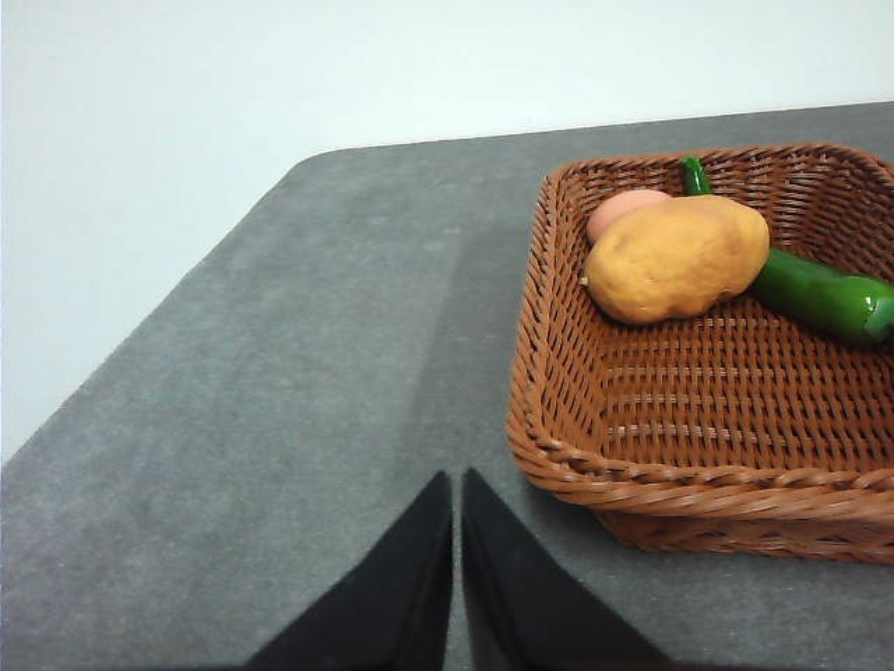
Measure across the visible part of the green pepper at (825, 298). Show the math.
Actual size: about 3.1 cm
Endpoints: (816, 331), (835, 269)
Size in pixels = sqrt((835 - 816)^2 + (331 - 269)^2) = 65 px
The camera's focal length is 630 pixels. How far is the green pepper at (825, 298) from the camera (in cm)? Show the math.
Depth = focal length * actual size / size in pixels = 630 * 3.1 / 65 = 30.0 cm
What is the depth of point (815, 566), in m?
0.226
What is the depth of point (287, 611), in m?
0.236
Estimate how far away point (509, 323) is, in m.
0.382
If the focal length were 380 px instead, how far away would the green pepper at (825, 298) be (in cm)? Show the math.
Depth = focal length * actual size / size in pixels = 380 * 3.1 / 65 = 18.1 cm
